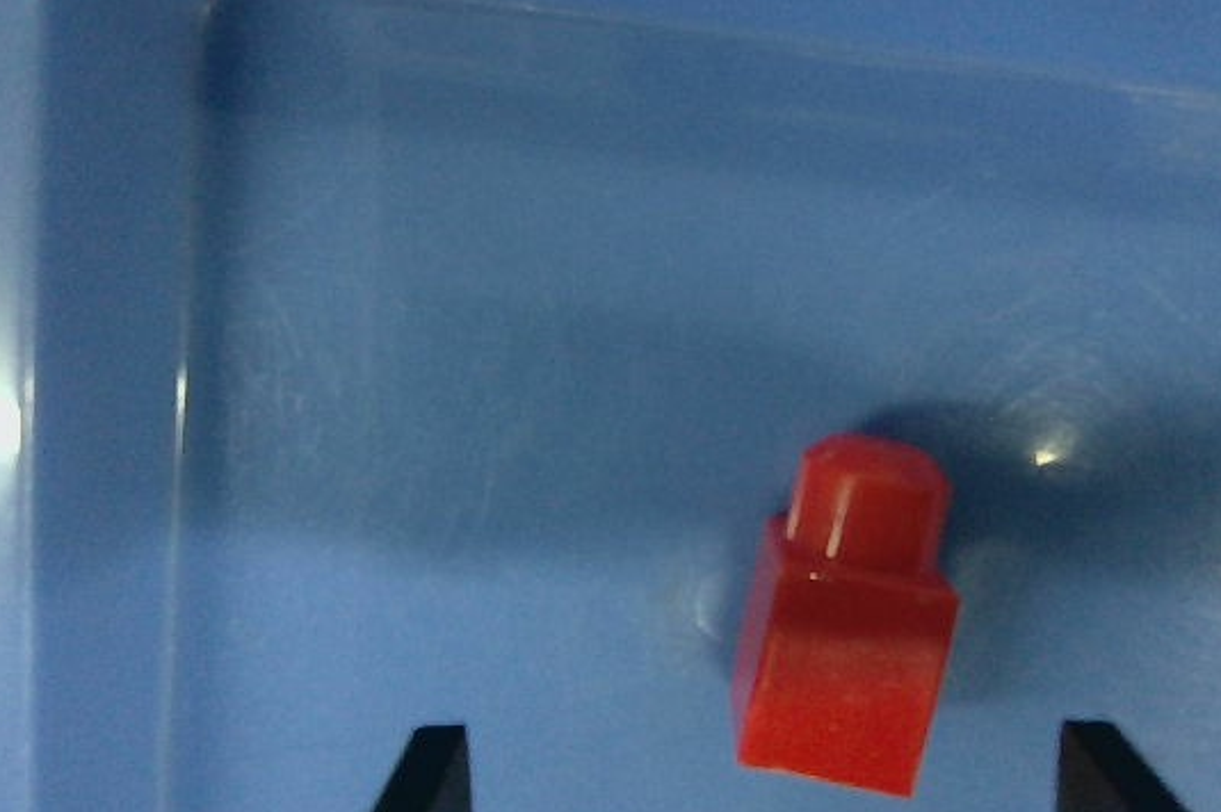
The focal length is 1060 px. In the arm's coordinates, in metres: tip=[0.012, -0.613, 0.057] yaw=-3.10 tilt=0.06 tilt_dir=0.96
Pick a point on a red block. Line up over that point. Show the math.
Red block: at (845, 614)
Spot straight below the gripper: (764, 680)
Error right in the picture ~ 0.014 m
Error up in the picture ~ 0.012 m
Picture right, in the arm's axes = (cos(yaw), sin(yaw)) = (cos(-3.10), sin(-3.10)) = (-0.999, -0.042)
Picture up, in the arm's axes = (-sin(yaw), cos(yaw)) = (0.042, -0.999)
Move = error right * picture right + error up * picture up = 0.014 * (-0.999, -0.042) + 0.012 * (0.042, -0.999) = (-0.013, -0.013) m
New position = tip + move = (0.012, -0.613) + (-0.013, -0.013) = (-0.001, -0.626) m
Length of the move = sqrt((-0.013)**2 + (-0.013)**2) = 0.018 m
Already lined up (within 0.02 m)? 0.018 < 0.02, so yes
